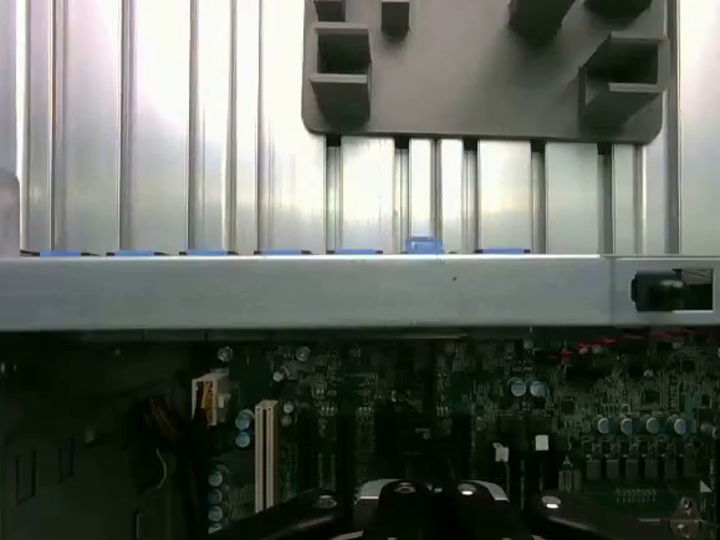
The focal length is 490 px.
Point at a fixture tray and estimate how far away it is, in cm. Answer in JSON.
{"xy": [473, 87], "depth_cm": 28.2}
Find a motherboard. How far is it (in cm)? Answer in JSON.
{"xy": [572, 411], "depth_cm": 26.2}
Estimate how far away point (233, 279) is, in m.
0.113
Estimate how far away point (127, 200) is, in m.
0.276
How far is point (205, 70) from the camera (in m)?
0.281
